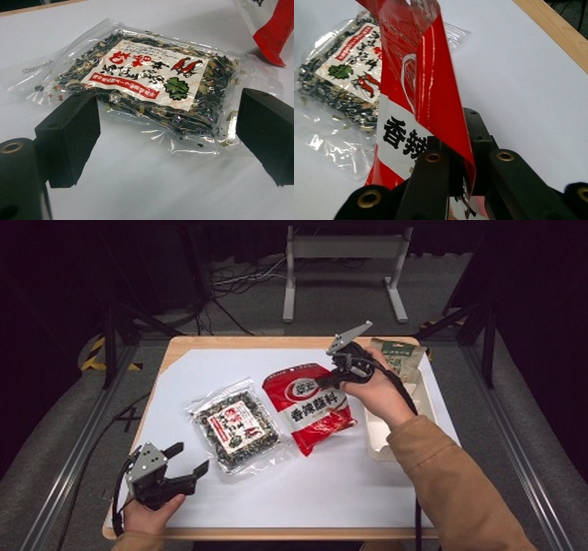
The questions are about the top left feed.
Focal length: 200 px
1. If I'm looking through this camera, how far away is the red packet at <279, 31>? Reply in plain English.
Somewhere near 24 centimeters.
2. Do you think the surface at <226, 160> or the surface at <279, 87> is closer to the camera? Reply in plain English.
The surface at <226, 160> is closest.
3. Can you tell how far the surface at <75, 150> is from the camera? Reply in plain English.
Its depth is about 8 centimeters.
